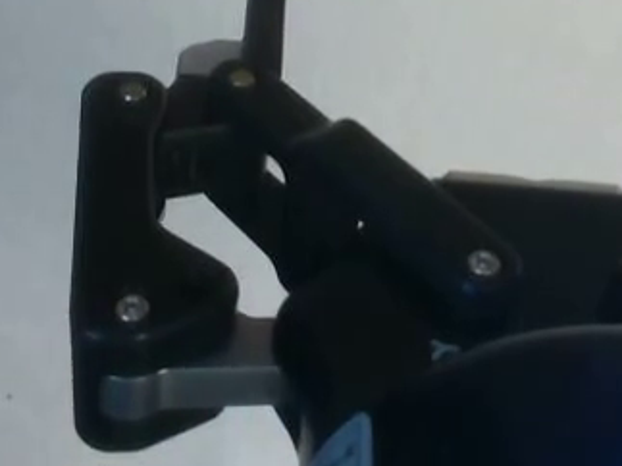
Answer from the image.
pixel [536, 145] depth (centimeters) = 55.3
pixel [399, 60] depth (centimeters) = 52.6
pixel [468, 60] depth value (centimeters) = 52.5
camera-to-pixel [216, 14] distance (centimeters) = 51.4
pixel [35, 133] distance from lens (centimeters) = 56.0
